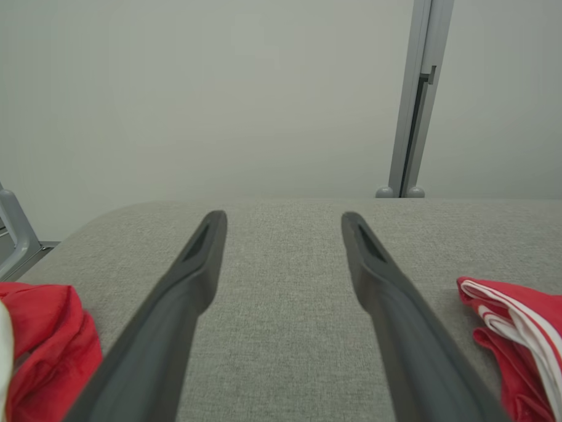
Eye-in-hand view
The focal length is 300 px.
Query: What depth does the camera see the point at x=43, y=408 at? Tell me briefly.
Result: Maybe 19.1 cm.
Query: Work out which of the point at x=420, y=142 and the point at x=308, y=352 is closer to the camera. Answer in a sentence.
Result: The point at x=308, y=352 is closest.
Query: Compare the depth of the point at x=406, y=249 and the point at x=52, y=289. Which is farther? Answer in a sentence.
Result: It would be the point at x=406, y=249.
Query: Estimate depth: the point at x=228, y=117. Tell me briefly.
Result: Somewhere near 65.2 cm.
